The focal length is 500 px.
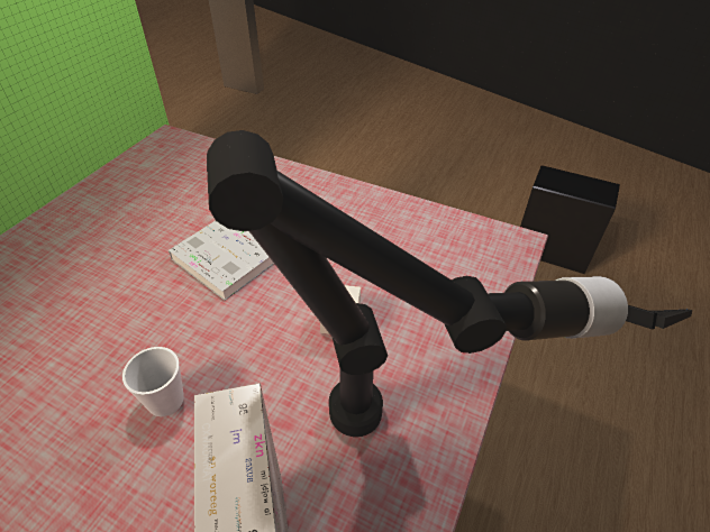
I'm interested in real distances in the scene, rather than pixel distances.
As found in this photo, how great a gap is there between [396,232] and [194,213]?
1.289 feet

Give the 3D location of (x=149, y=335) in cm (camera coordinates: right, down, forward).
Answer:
(-31.5, 10.6, 75.9)

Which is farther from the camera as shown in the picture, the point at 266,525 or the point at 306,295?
the point at 306,295

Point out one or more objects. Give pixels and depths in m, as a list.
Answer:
- cup [153, 376]: 0.677 m

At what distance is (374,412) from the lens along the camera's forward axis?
0.639 metres

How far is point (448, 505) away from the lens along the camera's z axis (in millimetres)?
597

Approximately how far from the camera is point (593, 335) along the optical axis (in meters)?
0.578

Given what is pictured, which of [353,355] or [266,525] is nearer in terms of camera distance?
[266,525]

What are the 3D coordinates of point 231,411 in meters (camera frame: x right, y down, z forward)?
(-0.108, 0.127, 0.439)

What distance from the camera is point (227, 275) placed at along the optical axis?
2.679ft

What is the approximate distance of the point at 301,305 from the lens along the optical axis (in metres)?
0.804

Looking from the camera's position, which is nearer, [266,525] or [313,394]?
[266,525]

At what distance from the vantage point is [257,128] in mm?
2649

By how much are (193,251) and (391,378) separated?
404mm

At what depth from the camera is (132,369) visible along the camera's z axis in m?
0.641

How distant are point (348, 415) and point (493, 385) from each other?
0.215 m

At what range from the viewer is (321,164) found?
7.919ft

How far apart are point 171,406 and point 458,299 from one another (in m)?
0.413
